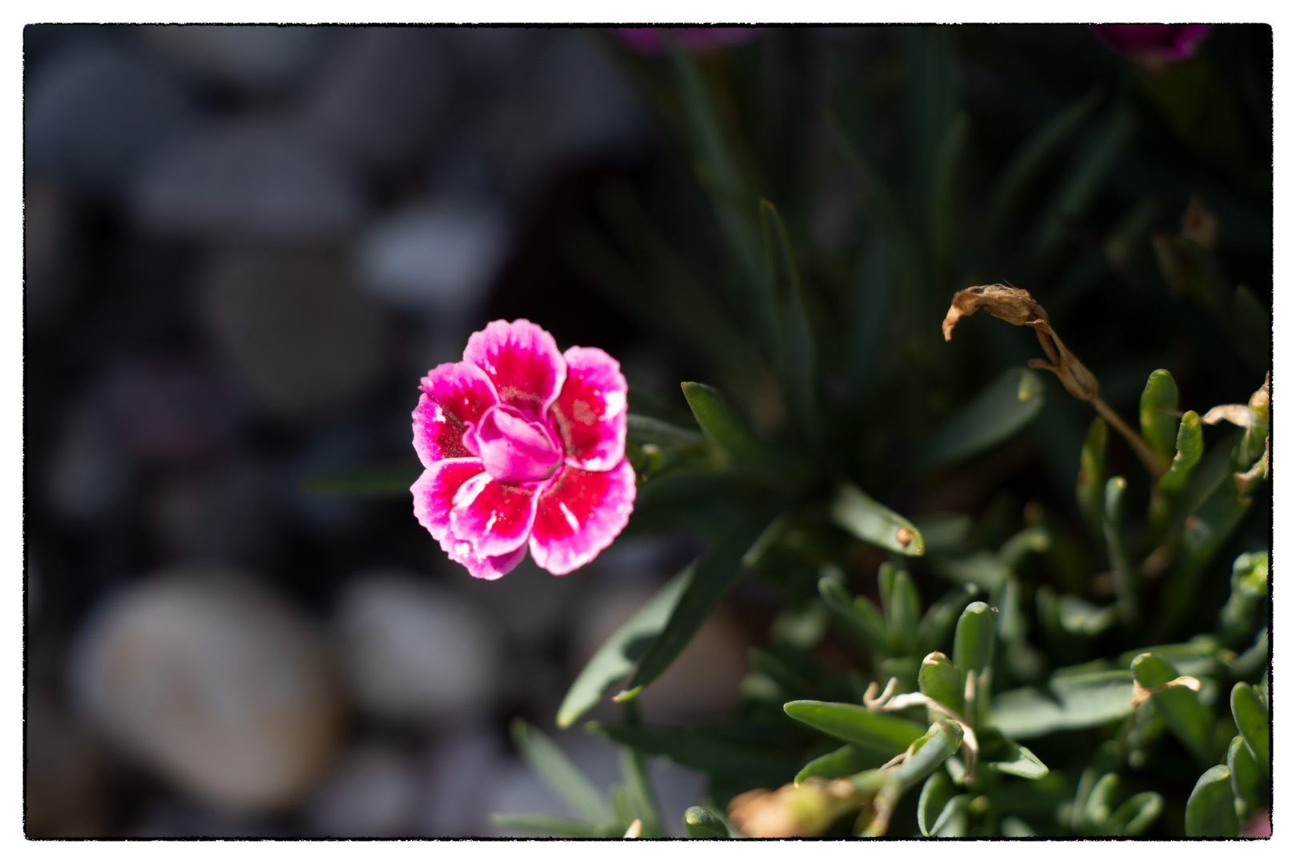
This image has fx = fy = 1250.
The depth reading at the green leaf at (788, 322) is 19.7 centimeters.
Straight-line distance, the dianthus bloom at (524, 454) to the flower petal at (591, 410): 1.0 centimeters.
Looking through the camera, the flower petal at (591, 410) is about 15.3 centimeters away.
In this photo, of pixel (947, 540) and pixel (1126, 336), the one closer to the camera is pixel (947, 540).
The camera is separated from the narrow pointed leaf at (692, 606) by 18.5 centimeters.
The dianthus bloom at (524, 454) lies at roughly 15.3 centimeters from the camera.
